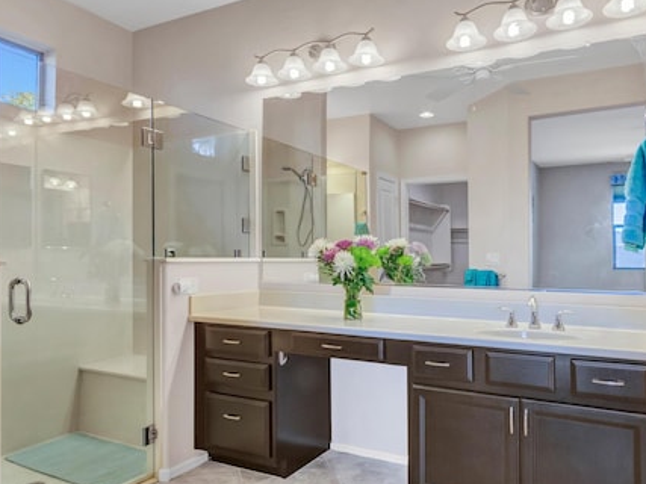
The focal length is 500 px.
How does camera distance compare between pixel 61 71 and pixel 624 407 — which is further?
pixel 61 71

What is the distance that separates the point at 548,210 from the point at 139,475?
98.8 inches

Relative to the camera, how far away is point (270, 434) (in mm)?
2623

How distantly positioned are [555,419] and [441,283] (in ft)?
3.29

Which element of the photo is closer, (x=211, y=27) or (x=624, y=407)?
(x=624, y=407)

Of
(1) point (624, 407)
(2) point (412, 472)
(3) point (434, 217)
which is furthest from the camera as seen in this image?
(3) point (434, 217)

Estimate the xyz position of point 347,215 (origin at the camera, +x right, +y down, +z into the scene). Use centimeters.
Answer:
(15, -16, 302)

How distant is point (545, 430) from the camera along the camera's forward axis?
6.13ft

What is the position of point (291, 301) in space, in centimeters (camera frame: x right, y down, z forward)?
(-19, 38, 322)

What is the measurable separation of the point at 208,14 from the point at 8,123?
149cm

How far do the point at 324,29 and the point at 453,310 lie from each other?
1.90 m

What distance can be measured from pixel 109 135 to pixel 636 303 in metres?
2.98

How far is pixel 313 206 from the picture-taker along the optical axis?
3.19 meters

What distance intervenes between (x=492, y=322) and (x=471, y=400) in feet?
1.83

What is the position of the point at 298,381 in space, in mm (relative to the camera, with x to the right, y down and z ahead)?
(-125, 770, 2767)

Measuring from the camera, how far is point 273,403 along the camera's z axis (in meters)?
2.61

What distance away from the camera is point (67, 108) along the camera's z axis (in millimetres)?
3129

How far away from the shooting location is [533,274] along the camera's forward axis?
7.97ft

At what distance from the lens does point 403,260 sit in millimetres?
2775

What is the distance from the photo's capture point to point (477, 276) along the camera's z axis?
258cm

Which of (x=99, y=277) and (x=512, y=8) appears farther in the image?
(x=99, y=277)

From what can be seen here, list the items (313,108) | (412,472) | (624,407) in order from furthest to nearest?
1. (313,108)
2. (412,472)
3. (624,407)

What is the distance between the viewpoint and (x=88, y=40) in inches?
145
